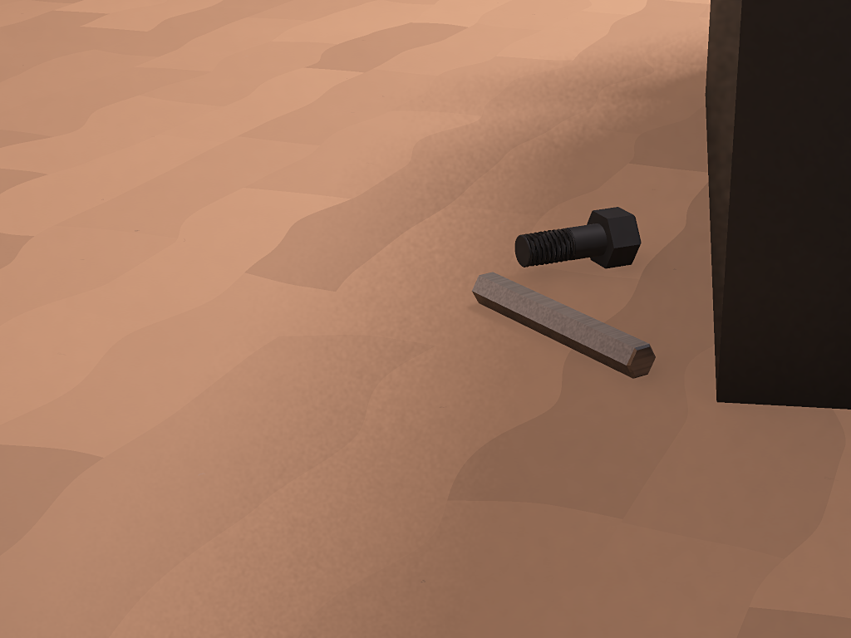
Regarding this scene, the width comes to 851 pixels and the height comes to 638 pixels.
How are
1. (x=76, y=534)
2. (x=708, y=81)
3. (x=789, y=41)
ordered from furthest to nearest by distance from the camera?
1. (x=708, y=81)
2. (x=789, y=41)
3. (x=76, y=534)

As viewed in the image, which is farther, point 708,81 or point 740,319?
point 708,81

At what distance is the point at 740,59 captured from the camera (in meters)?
0.30

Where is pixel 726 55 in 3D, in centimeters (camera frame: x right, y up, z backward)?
(6.5, 5.7, -36.2)

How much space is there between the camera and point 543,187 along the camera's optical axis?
1.511 ft

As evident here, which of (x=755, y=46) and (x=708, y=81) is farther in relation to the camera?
(x=708, y=81)

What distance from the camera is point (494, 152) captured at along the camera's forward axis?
495 mm

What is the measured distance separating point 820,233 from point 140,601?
0.14 meters

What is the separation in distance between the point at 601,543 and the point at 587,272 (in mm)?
133

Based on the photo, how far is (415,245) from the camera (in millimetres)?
413

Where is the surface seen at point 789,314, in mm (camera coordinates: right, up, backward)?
(68, 1, -314)

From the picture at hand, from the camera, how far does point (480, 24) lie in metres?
0.68

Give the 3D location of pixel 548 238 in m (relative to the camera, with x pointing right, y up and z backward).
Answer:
(0.029, 0.019, -0.389)

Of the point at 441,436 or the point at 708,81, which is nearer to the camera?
the point at 441,436

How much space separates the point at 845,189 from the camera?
304 mm

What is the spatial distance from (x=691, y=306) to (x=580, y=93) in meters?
0.21

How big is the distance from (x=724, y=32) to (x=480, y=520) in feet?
0.53

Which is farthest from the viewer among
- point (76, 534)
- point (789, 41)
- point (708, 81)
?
point (708, 81)

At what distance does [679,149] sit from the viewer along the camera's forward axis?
0.50 m

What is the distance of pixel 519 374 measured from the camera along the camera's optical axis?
336 millimetres

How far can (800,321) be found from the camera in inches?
12.35

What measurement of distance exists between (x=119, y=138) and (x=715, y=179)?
0.661 feet

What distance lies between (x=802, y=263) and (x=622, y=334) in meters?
0.04
